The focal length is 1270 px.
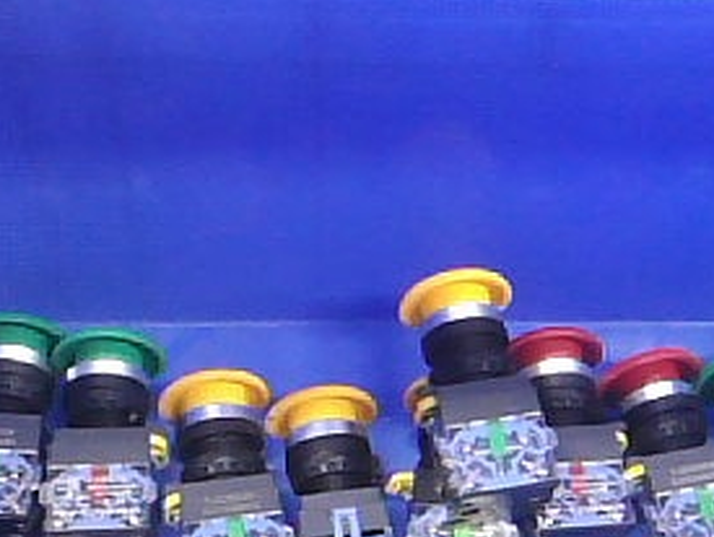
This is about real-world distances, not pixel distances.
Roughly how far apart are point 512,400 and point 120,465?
12.8cm

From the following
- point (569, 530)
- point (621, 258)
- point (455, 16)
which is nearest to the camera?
point (455, 16)

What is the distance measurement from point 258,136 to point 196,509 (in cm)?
12.1

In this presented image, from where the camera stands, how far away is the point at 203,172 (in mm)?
422

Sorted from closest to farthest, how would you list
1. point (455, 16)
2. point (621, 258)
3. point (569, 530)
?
point (455, 16) < point (569, 530) < point (621, 258)

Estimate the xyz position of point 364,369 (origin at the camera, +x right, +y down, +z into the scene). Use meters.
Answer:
(0.003, 0.038, 0.471)

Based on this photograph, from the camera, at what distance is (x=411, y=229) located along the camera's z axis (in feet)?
1.466

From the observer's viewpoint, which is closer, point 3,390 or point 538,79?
point 538,79

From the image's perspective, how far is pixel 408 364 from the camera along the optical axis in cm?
47.3

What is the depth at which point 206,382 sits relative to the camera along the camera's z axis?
428mm

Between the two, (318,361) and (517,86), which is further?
(318,361)

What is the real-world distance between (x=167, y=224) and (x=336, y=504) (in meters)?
0.114

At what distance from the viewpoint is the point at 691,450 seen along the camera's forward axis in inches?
16.72

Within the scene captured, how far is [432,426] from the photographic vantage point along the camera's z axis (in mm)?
407

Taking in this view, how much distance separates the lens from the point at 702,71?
397 millimetres

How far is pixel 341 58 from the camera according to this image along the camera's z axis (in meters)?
0.389

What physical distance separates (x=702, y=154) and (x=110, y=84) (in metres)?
0.192

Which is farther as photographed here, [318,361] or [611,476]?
[318,361]

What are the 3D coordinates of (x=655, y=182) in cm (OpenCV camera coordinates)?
(10.2, -2.9, 43.3)

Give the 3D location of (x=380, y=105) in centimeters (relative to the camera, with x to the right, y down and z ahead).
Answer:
(0.7, -5.1, 40.4)

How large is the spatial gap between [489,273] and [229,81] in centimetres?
10.4

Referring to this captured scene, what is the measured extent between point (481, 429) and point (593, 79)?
0.375 feet

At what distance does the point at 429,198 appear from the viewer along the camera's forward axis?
1.428 feet
